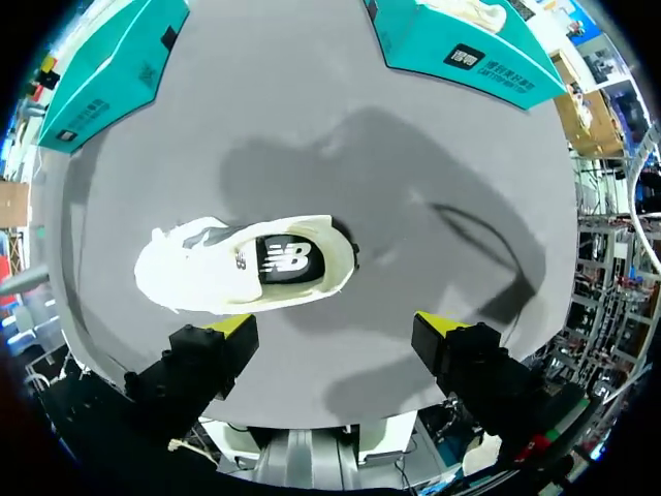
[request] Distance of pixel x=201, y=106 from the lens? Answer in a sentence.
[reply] The camera is 240 mm from pixel x=201, y=106.
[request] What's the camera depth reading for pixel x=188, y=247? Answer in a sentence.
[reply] It's roughly 189 mm from the lens.
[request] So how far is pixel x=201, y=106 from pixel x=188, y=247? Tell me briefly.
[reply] About 217 mm.
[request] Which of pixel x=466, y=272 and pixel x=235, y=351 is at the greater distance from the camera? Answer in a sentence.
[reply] My answer is pixel x=466, y=272.
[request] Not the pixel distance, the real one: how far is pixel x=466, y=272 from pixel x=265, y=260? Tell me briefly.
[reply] Around 289 mm.
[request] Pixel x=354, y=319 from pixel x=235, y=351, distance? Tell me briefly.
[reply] Straight line: 220 mm.
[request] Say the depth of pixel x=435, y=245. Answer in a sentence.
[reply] It's roughly 288 mm from the lens.
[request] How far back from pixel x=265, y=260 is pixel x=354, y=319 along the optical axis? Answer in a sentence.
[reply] Pixel x=354, y=319 sits 57 mm further back.
